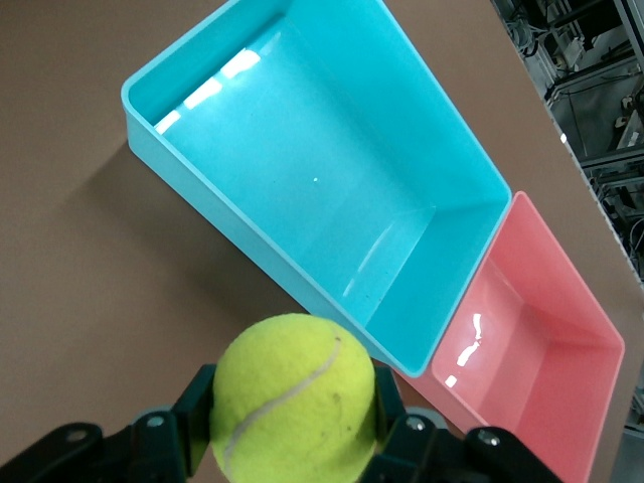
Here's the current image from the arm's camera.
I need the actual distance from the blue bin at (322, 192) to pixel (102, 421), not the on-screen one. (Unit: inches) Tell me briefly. Best guess: 11 inches.
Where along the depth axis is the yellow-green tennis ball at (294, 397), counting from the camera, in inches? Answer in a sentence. I'd say 5 inches.
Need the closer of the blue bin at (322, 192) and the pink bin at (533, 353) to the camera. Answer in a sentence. It looks like the blue bin is nearer.
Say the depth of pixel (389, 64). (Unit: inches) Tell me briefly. Somewhere near 15 inches.
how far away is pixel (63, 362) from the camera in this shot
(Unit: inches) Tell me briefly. Looks like 12 inches.
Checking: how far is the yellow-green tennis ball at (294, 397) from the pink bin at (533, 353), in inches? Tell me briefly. Looks like 23 inches.
